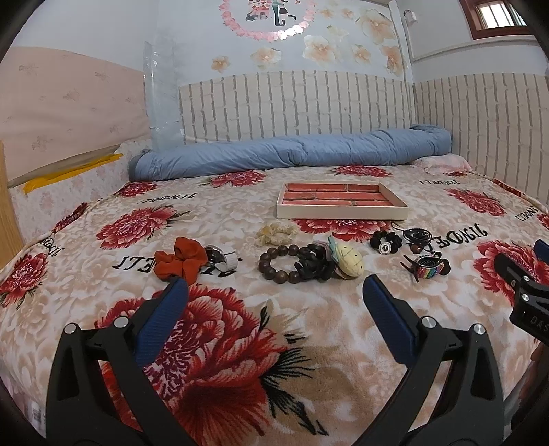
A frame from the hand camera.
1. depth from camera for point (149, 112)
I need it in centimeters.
119.7 cm
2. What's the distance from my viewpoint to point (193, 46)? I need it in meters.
1.082 m
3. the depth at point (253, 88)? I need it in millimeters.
1258 mm
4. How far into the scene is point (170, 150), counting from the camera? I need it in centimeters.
109.6 cm
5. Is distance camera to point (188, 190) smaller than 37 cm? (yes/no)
no
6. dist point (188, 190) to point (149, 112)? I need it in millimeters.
931 mm
